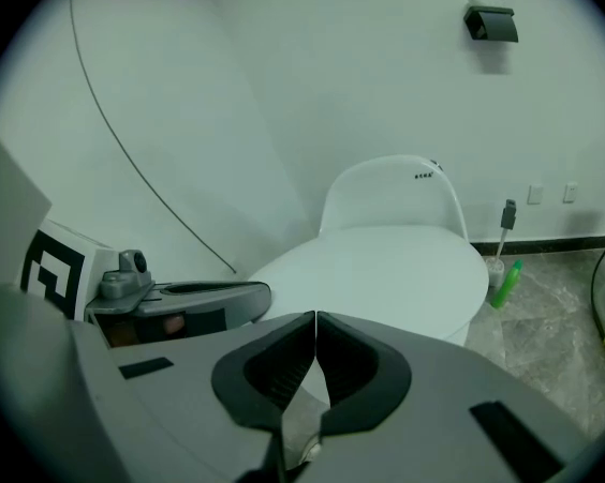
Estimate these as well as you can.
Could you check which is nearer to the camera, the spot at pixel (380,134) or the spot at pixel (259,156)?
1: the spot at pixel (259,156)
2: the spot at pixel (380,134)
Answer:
2
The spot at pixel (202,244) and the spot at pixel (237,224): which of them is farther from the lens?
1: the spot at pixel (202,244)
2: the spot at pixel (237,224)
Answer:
2
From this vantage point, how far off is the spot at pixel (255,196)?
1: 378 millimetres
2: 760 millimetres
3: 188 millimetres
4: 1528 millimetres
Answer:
2
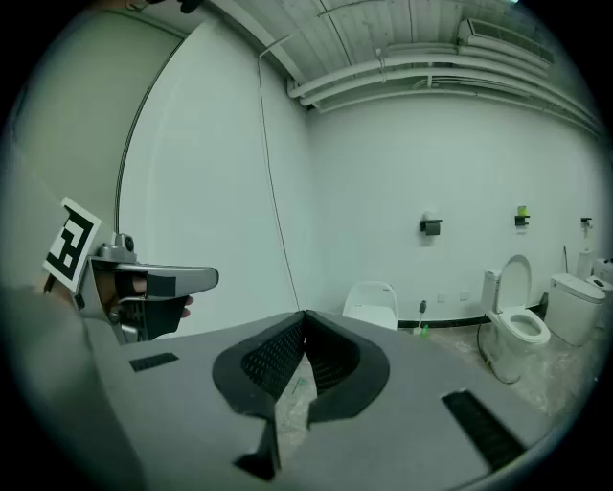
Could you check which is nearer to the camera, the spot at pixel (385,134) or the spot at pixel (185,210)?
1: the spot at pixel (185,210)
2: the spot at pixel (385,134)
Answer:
1
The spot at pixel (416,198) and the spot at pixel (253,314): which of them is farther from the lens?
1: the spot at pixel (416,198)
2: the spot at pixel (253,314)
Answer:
1
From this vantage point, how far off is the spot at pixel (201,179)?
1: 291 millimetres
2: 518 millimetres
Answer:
2
